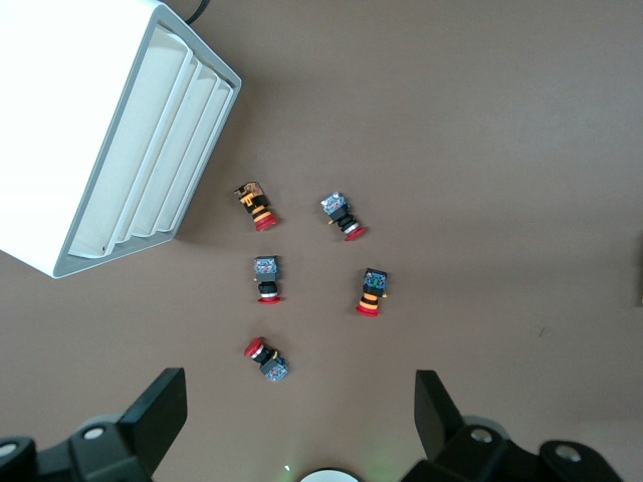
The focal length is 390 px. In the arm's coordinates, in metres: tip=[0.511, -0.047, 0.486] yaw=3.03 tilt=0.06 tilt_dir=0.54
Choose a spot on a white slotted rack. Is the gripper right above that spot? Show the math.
White slotted rack: at (111, 130)
Spot straight below the gripper: (333, 245)
Offset right in the image ≈ -0.192 m
Offset up in the image ≈ 0.147 m
Image right, in the arm's axes = (cos(yaw), sin(yaw)) = (cos(3.03), sin(3.03)) = (-0.994, 0.111)
Image up, in the arm's axes = (-sin(yaw), cos(yaw)) = (-0.111, -0.994)
Move = offset right * image right + offset up * image up = -0.192 * (-0.994, 0.111) + 0.147 * (-0.111, -0.994) = (0.175, -0.167) m
Goal = tip + move = (0.511, -0.047) + (0.175, -0.167) = (0.686, -0.214) m
Length of the move = sqrt(0.175^2 + (-0.167)^2) = 0.242 m
Lined up (within 0.02 m)? 0.242 >= 0.02, so no
